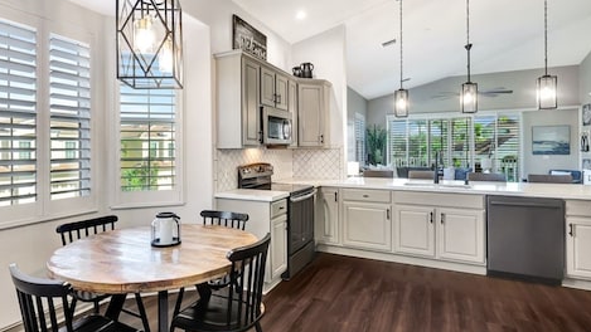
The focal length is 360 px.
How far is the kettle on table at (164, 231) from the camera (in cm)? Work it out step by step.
Endpoints: (165, 211), (165, 247)
True span ≈ 21.3 cm
Span in pixels = 247 - 211 = 36 px
Depth = focal length × true span / span in pixels = 360 × 21.3 / 36 = 213.0 cm
